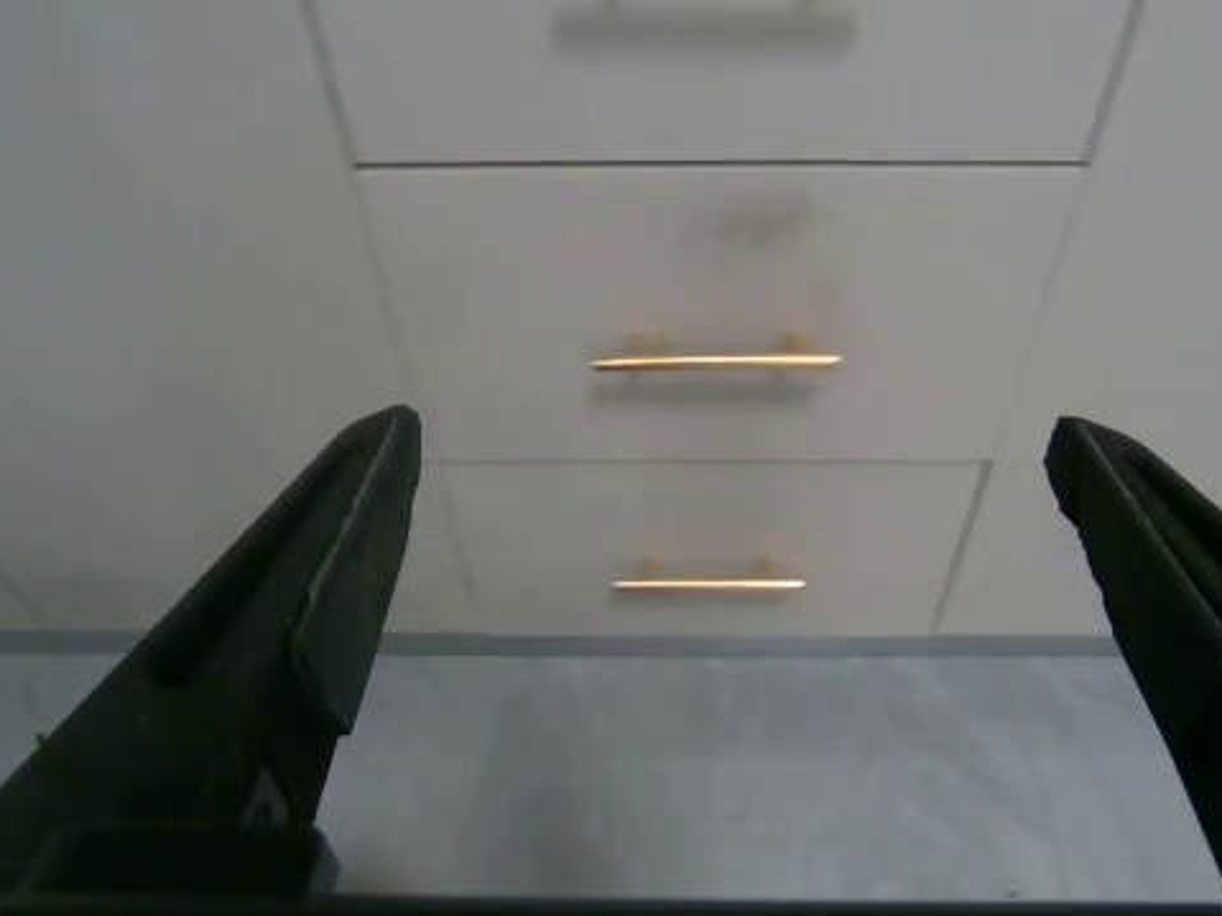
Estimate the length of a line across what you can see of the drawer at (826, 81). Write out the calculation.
True size: about 35.6 cm
Edge pixels: (340, 81), (1103, 81)
Size in pixels = 1103 - 340 = 763 px
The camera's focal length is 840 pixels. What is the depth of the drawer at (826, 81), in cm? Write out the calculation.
Distance from the camera = focal length * true size / size in pixels = 840 * 35.6 / 763 = 39.2 cm
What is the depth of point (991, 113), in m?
0.398
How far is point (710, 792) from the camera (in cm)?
70.3
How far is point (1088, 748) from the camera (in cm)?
73.1
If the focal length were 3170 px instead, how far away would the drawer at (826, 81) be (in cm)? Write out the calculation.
Distance from the camera = focal length * true size / size in pixels = 3170 * 35.6 / 763 = 147.9 cm
